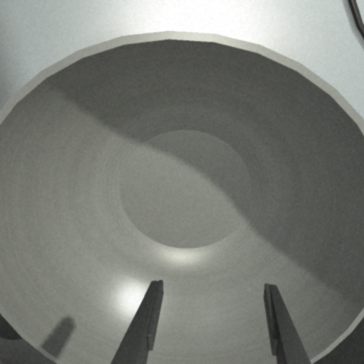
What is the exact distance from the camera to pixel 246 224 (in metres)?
0.246

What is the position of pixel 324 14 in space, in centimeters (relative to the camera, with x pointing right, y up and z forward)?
(7.1, 8.3, 20.0)

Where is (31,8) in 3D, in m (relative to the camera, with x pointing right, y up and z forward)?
(-0.075, 0.086, 0.205)

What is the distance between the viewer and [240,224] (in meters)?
0.247

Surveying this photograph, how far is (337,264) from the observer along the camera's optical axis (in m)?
0.210

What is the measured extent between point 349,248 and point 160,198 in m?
0.109

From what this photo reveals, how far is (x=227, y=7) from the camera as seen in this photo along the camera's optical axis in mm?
200

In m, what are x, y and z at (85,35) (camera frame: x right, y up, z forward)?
(-0.049, 0.075, 0.209)

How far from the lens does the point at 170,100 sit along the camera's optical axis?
0.688ft

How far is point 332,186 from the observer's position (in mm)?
203

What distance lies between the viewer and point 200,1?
200 millimetres

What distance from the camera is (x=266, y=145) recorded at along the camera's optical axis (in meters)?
0.220

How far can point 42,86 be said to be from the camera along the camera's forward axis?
0.157 meters

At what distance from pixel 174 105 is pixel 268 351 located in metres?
0.146
